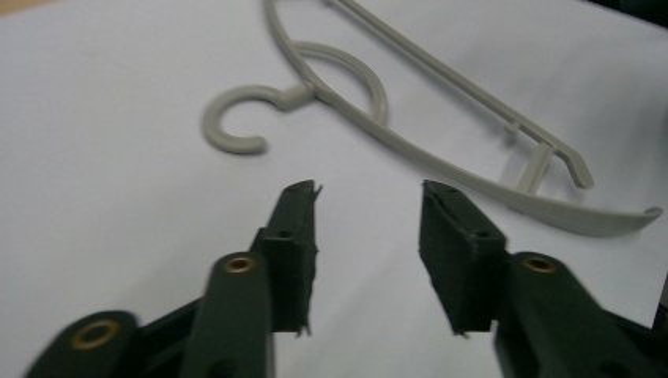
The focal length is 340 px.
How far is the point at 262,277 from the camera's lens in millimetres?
67

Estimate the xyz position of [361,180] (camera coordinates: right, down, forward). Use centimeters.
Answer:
(1.7, -0.5, 21.6)

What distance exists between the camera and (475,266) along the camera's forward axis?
0.239 ft

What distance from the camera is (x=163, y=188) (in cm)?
20.2

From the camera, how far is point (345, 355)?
15.6cm

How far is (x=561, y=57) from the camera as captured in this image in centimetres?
31.6

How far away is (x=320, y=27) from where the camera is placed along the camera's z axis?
0.319 meters

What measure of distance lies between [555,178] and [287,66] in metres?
0.215

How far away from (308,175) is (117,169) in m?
0.116

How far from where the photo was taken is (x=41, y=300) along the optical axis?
0.160 metres

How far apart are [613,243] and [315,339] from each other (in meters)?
0.182

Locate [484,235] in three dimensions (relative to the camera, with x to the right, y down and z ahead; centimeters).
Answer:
(3.3, 1.0, 7.5)

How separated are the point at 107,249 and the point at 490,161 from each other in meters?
0.237

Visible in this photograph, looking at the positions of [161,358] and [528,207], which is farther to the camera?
[528,207]

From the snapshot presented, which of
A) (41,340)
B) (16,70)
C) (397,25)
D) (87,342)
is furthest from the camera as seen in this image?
(397,25)

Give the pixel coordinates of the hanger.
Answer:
(408, 148)

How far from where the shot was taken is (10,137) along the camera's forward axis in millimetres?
215

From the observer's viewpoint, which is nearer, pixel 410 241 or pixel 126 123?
pixel 410 241
